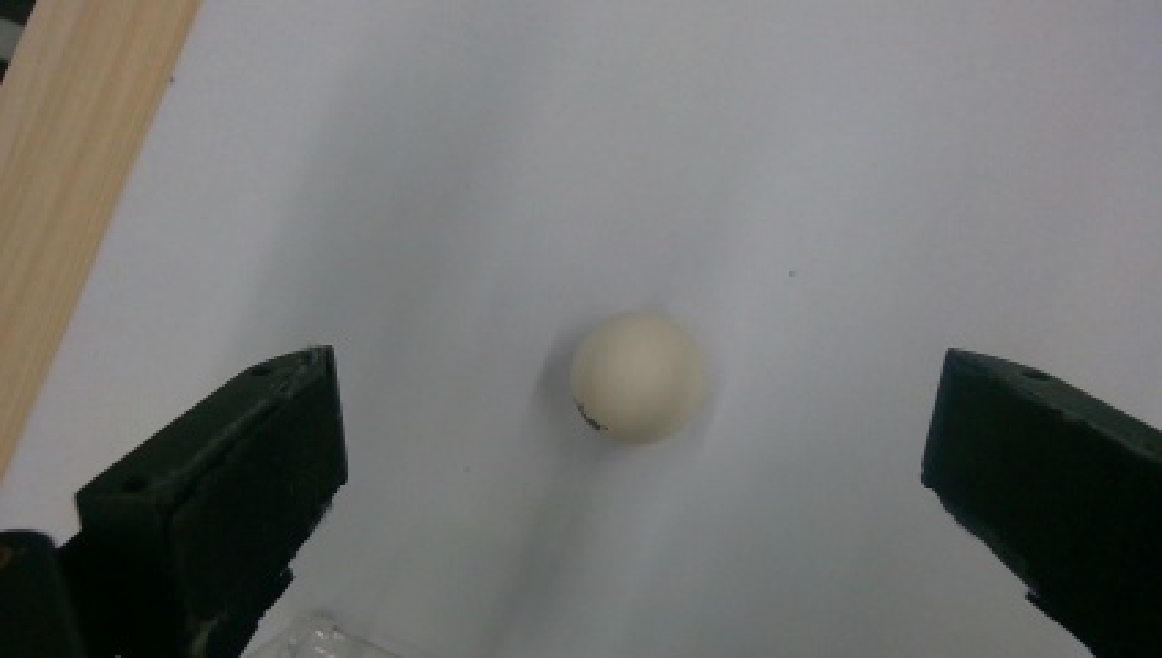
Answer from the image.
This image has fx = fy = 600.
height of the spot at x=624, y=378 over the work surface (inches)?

About 1.5 in.

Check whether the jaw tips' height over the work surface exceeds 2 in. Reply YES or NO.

YES.

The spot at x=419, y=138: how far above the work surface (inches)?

About 0.0 in.

